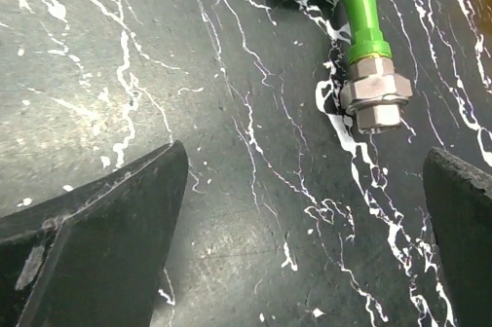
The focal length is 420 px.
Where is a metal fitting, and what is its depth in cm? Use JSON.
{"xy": [377, 91], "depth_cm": 24.2}
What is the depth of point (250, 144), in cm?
22.4
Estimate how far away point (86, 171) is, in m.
0.176
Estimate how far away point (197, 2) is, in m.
0.224
